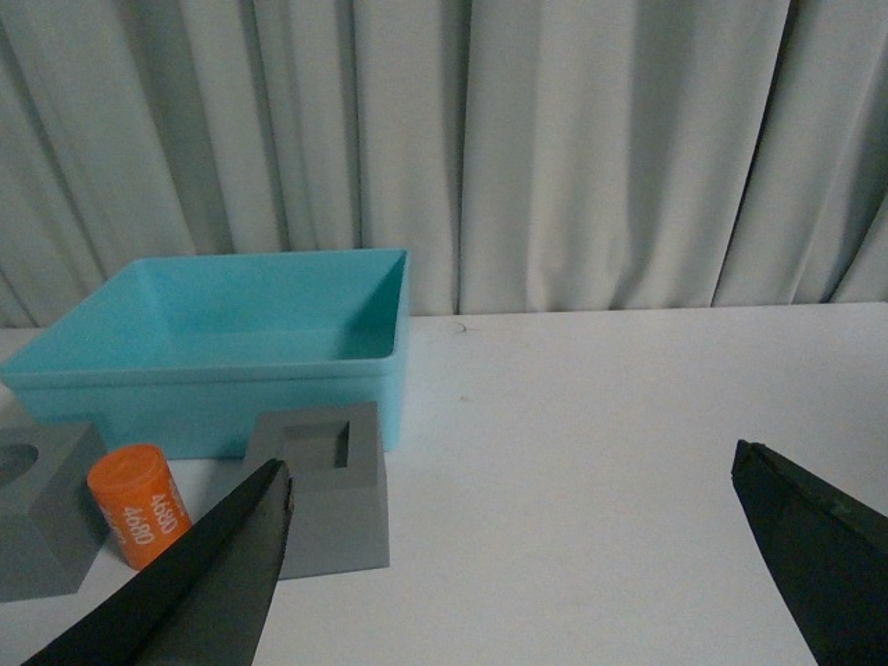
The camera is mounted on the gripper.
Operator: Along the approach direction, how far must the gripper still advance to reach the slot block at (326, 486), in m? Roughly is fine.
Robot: 0.18
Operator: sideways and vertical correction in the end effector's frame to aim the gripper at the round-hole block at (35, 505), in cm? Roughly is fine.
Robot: left: 26 / down: 19
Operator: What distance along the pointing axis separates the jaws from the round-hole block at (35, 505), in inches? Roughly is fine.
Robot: 7
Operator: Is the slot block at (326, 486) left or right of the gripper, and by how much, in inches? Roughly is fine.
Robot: left: 3
